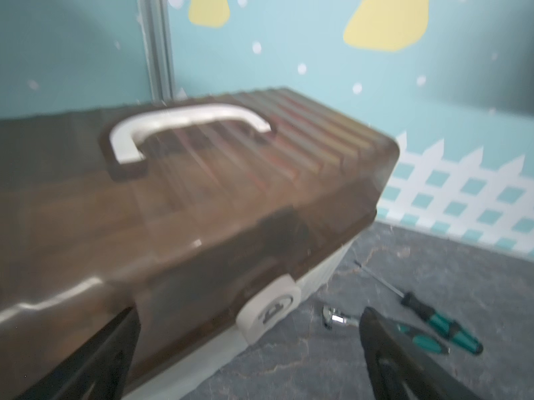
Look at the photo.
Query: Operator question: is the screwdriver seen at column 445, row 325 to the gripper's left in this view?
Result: nope
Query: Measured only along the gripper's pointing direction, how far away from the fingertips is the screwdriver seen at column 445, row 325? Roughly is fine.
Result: approximately 5 in
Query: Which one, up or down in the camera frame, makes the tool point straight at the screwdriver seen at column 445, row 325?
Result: down
